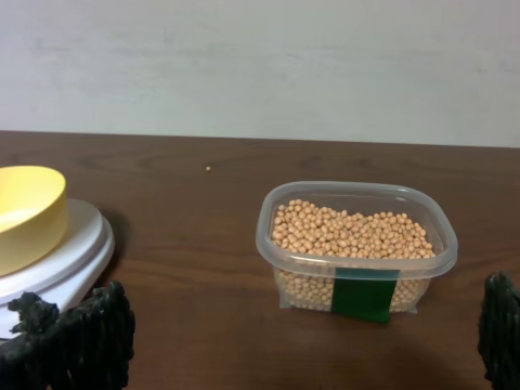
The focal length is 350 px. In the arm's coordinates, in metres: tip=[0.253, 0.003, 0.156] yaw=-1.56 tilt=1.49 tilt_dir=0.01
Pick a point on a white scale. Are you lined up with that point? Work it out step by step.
White scale: pixel (74, 255)
Spot straight below the gripper: below the image
Gap right in the image ≈ -0.196 m
Gap up in the image ≈ 0.170 m
Image right, in the arm's axes = (cos(yaw), sin(yaw)) = (cos(-1.56), sin(-1.56)) = (0.011, -1.000)
Image up, in the arm's axes = (-sin(yaw), cos(yaw)) = (1.000, 0.011)
Move = gap right × image right + gap up × image up = -0.196 × (0.011, -1.000) + 0.170 × (1.000, 0.011) = (0.168, 0.198) m
New position = tip + move = (0.253, 0.003) + (0.168, 0.198) = (0.421, 0.201) m
Distance to move = √(0.168² + 0.198²) = 0.260 m
Lined up (within 0.02 m)? 0.260 ≥ 0.02, so no
